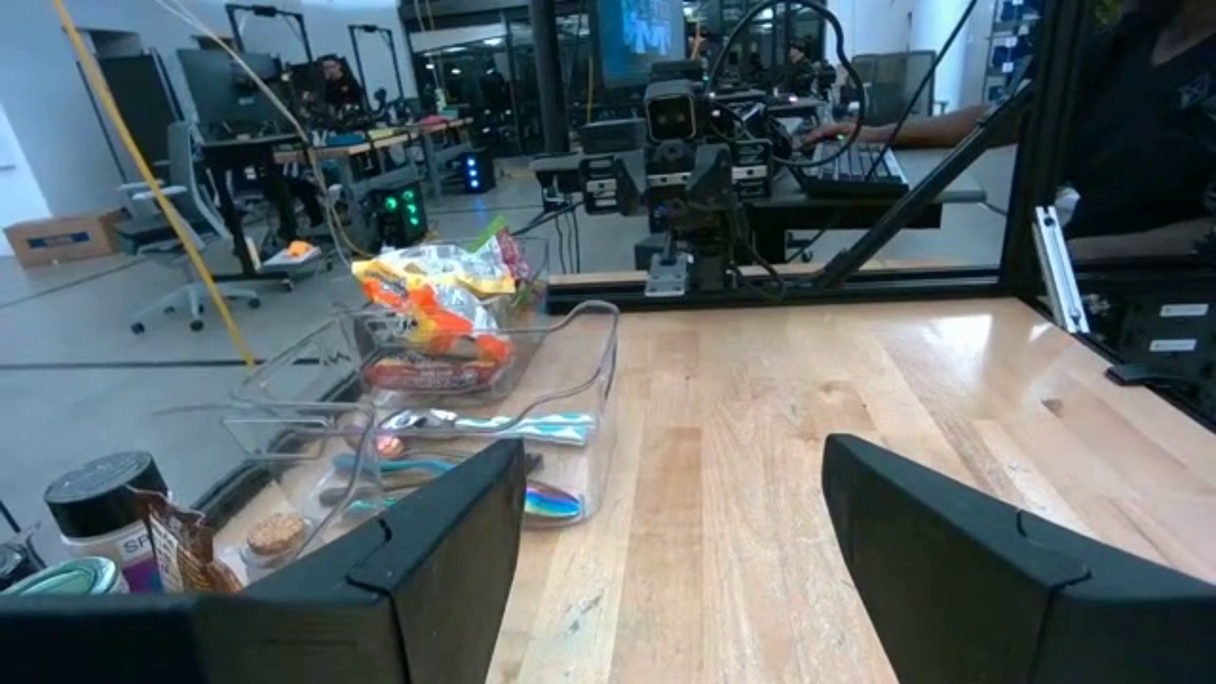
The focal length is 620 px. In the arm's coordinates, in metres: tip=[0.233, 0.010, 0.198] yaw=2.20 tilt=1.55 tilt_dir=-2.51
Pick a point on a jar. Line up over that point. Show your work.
Jar: at (95, 506)
Spot straight below the gripper: below the image
Gap right in the image ≈ -0.270 m
Gap up in the image ≈ 0.151 m
Image right, in the arm's axes = (cos(yaw), sin(yaw)) = (cos(2.20), sin(2.20)) = (-0.589, 0.808)
Image up, in the arm's axes = (-sin(yaw), cos(yaw)) = (-0.808, -0.589)
Move = gap right · image right + gap up · image up = -0.270 · (-0.589, 0.808) + 0.151 · (-0.808, -0.589) = (0.037, -0.307) m
Target = tip + move = (0.233, 0.010) + (0.037, -0.307) = (0.270, -0.297) m
Distance to move = √(0.037² + (-0.307)²) = 0.309 m
Lined up to begin with (within 0.02 m)? 0.309 ≥ 0.02, so no
